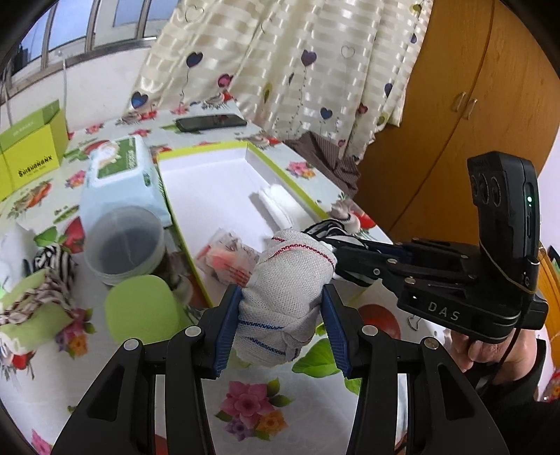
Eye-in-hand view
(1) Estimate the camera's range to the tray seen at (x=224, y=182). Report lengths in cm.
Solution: 29.1 centimeters.
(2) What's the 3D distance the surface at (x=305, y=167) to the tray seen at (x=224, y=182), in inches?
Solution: 6.2 inches.
